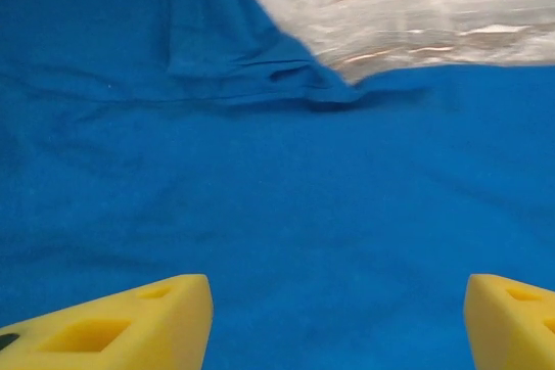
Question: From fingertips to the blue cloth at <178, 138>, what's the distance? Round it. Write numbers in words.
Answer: Seventeen centimetres

